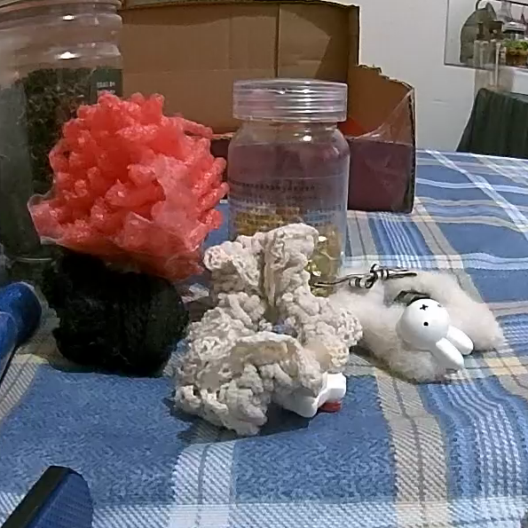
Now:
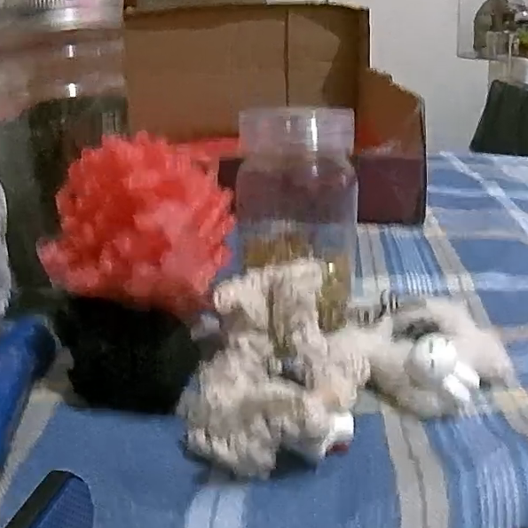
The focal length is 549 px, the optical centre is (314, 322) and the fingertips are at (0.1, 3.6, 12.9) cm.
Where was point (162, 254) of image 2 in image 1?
[155, 206]
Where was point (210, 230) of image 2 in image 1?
[203, 192]
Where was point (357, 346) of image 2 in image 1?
[348, 309]
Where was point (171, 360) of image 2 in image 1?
[161, 323]
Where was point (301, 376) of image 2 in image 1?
[292, 334]
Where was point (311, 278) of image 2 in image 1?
[303, 240]
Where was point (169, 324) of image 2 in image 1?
[159, 285]
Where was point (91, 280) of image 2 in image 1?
[82, 234]
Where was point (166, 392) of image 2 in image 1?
[154, 356]
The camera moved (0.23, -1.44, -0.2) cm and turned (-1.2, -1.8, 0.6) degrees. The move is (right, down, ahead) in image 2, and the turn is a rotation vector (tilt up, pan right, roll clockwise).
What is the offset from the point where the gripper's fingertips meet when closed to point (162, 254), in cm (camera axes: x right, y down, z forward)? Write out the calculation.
Match in image 1: (155, 206)
Lens distortion: small
Without the rotation = (155, 206) rotated by (1.2, 1.8, -0.6) degrees = (172, 197)
Parallax in y = 197 − 254 = -57 px
Pixels from centre = 197 − 322 = -125 px
Depth = (focal length × move down − pixels from centre × move ahead) ÷ parallax = (549 × (-1.44) − (-125) × (-0.2)) ÷ (-57) = (-790.56 − 25) ÷ (-57) = -815.56 ÷ (-57) = 14.3 cm
Right of the camera = (x − centre x) × depth ÷ focal length = (162 − 314) × 14.3 ÷ 549 = -4.0 cm
Down from the camera = (y − centre y) × depth ÷ focal length = (254 − 322) × 14.3 ÷ 549 = -1.8 cm
From the fingertips = (right, down, depth) − fingertips = (-4.0, -1.8, 14.3) − (0.1, 3.6, 12.9) = (-4.1, -5.4, 1.4) cm
Would closing now pinch that exact spot? no
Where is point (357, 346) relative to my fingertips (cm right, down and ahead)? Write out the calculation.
Match in image 1: (348, 309)
Lens distortion: small
Without the rotation = (348, 309) rotated by (1.2, 1.8, -0.6) degrees = (365, 297)
Parallax in y = 297 − 346 = -49 px
Pixels from centre = 297 − 322 = -25 px
Depth = (focal length × move down − pixels from centre × move ahead) ÷ parallax = (549 × (-1.44) − (-25) × (-0.2)) ÷ (-49) = (-790.56 − 5) ÷ (-49) = -795.56 ÷ (-49) = 16.2 cm
Right of the camera = (x − centre x) × depth ÷ focal length = (357 − 314) × 16.2 ÷ 549 = 1.3 cm
Down from the camera = (y − centre y) × depth ÷ focal length = (346 − 322) × 16.2 ÷ 549 = 0.7 cm
From the fingertips = (right, down, depth) − fingertips = (1.3, 0.7, 16.2) − (0.1, 3.6, 12.9) = (1.2, -2.9, 3.3) cm
Would closing now pinch that exact spot? no
